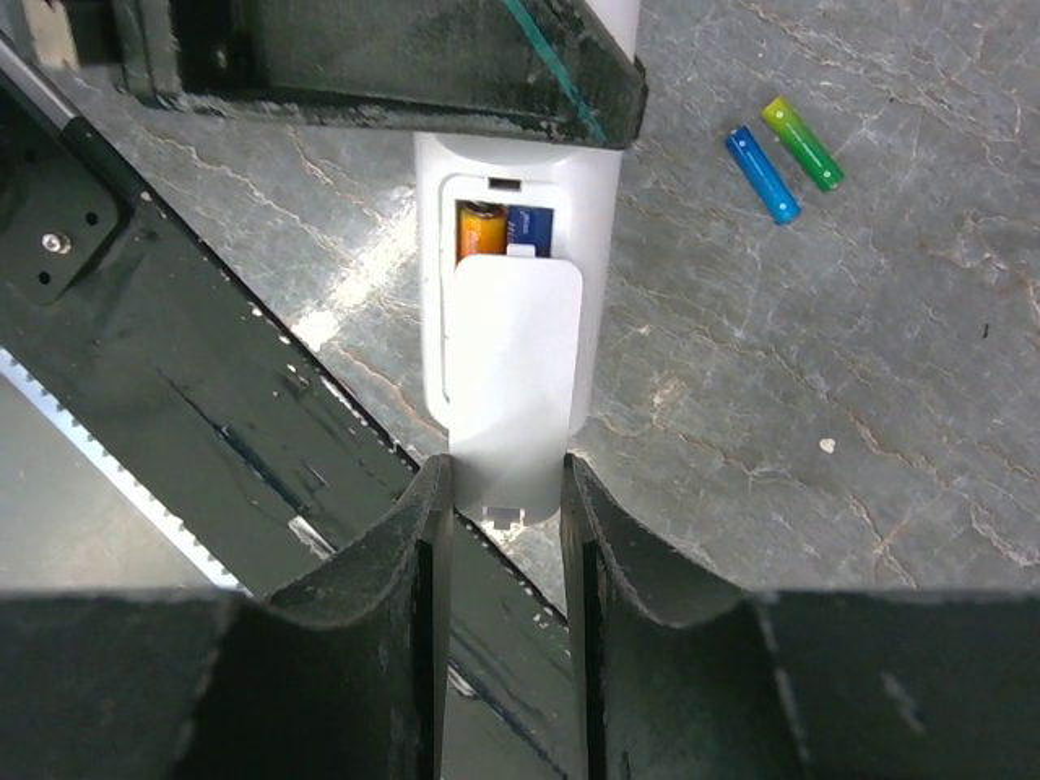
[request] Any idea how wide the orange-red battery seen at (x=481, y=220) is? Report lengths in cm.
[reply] 1
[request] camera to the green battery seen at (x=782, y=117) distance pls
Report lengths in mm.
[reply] 253
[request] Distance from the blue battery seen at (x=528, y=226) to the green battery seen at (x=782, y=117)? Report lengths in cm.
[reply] 18
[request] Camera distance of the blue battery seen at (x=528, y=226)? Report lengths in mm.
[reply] 132
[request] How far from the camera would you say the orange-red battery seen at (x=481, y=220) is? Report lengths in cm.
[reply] 13
